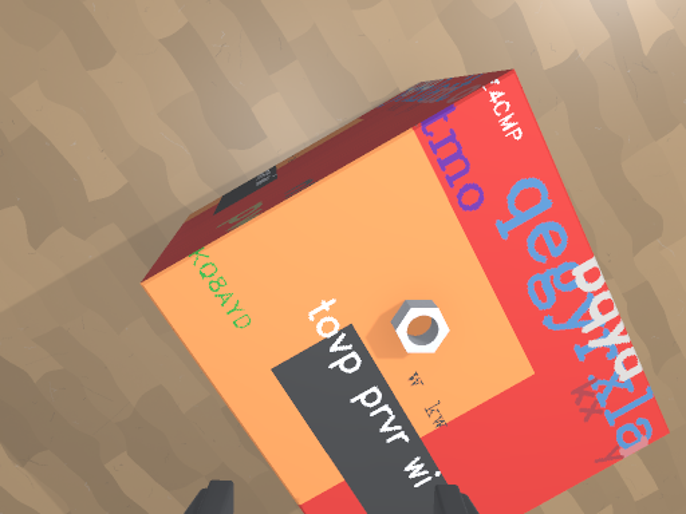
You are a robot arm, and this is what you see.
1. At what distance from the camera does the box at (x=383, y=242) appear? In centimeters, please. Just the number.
15.1
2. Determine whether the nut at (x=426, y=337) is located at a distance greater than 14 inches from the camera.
No.
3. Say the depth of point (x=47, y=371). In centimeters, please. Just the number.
24.9
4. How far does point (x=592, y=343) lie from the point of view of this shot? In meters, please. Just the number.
0.167
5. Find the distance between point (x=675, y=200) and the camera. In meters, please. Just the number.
0.264
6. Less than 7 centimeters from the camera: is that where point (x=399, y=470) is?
No.
